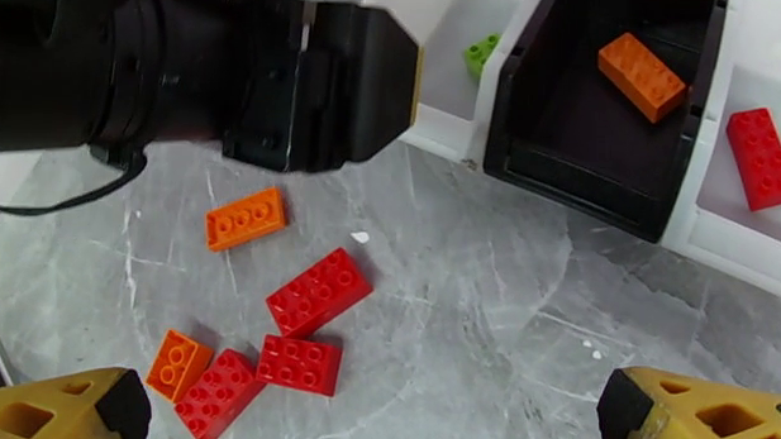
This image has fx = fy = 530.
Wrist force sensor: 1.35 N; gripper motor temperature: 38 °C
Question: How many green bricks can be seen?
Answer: One.

Question: How far away does the red lego at (760, 157) sit from the point where this was shot? Tell me briefly.
Answer: About 262 mm.

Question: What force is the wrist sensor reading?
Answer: The wrist force sensor reads 1.35 N.

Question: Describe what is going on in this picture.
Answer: Toy bricks in red and orange lie on a grey marbled surface, and a few more sit in black and white bins at the upper right. A dark piece of equipment reaches in from the upper left, and yellow and black gripper fingers show at the bottom corners.

Question: Identify whether the red lego at (760, 157) is left or right of the gripper in the image. Tell me briefly.
Answer: Right, that's it.

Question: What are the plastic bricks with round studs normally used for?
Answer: They are toy building blocks that are pressed together to make things.

